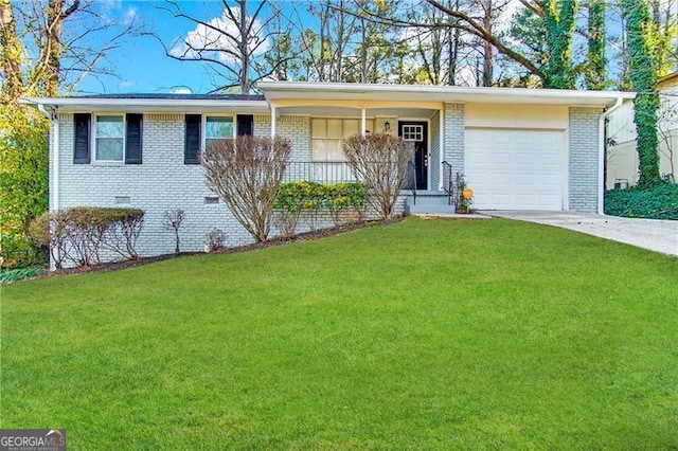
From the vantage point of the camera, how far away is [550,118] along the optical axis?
12.0 meters

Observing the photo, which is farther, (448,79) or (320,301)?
(448,79)

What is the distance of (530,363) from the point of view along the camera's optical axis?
138 inches

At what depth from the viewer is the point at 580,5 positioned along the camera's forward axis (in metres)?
16.8

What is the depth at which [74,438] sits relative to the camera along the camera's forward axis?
263 centimetres

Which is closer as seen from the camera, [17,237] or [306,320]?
[306,320]

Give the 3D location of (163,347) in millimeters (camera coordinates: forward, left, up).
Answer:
(3980, 1462, -1020)

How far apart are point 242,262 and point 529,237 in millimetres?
4616

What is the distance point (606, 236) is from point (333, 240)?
14.8ft

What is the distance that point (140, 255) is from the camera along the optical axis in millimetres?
11500

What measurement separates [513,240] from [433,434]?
17.9ft

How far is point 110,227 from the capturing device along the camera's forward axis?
1016cm

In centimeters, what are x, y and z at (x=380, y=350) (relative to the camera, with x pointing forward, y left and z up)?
(382, -34, -101)

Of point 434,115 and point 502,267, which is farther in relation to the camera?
point 434,115

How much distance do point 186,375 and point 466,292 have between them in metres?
3.06

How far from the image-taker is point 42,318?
505cm

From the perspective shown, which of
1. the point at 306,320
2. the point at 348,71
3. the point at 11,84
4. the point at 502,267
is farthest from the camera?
the point at 348,71

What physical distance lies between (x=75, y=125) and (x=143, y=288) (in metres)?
7.45

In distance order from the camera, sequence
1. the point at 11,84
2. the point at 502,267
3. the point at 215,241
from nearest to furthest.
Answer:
the point at 502,267 → the point at 215,241 → the point at 11,84

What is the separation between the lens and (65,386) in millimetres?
3283

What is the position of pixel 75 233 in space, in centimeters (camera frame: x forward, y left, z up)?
(965, 532, -16)

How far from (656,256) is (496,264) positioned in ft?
6.84

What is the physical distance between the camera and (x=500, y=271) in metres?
5.92
